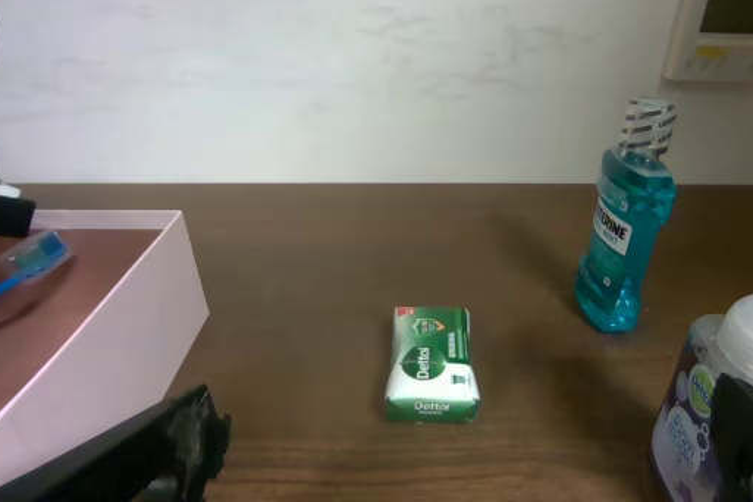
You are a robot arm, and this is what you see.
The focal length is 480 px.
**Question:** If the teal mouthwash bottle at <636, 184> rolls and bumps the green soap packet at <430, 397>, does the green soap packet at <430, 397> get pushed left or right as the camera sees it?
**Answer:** left

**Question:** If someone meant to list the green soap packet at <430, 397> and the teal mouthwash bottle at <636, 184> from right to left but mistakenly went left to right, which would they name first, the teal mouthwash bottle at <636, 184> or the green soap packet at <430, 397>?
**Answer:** the green soap packet

